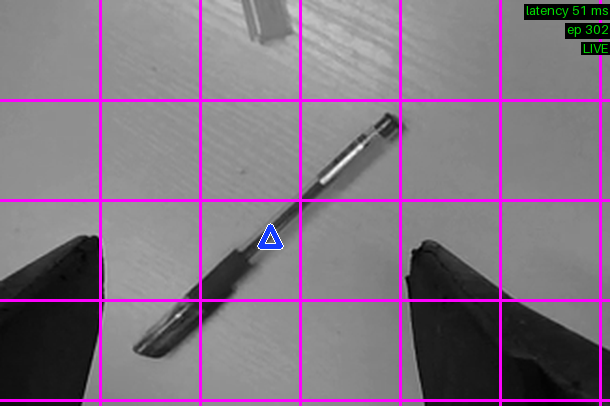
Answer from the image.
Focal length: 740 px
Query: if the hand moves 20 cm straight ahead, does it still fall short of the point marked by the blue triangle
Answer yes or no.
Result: No.
